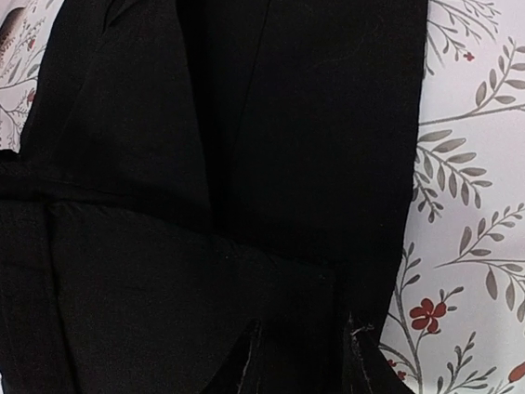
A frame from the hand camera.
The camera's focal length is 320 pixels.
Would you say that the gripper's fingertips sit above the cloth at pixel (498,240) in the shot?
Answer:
no
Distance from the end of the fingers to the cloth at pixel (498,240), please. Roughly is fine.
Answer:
0.07 meters
